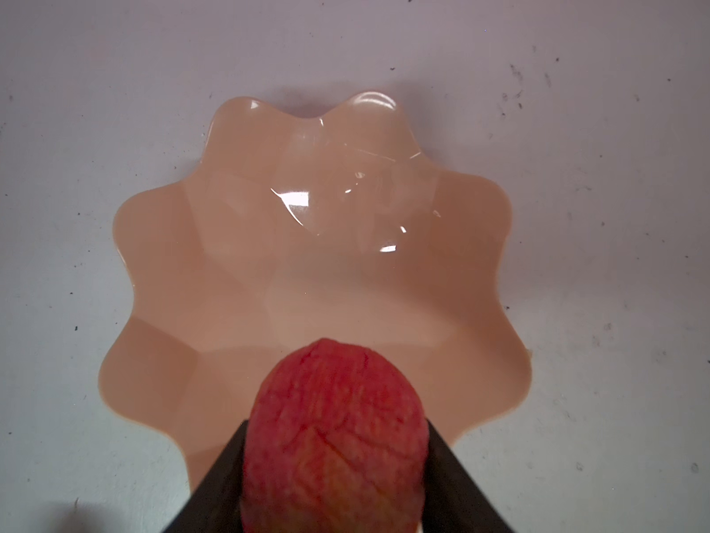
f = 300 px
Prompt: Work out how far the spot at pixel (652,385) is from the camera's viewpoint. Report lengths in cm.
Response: 23.7 centimetres

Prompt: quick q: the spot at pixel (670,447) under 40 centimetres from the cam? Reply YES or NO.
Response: YES

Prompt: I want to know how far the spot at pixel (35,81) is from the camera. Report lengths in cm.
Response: 26.0 centimetres

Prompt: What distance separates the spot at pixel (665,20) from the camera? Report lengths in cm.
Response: 28.6 centimetres

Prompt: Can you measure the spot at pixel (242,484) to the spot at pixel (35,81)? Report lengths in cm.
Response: 40.1 centimetres

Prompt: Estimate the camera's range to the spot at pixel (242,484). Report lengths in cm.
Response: 6.8 centimetres

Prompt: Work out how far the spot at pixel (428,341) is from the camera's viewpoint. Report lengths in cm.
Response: 21.1 centimetres

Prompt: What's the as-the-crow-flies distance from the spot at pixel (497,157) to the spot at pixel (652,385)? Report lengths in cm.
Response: 19.5 centimetres

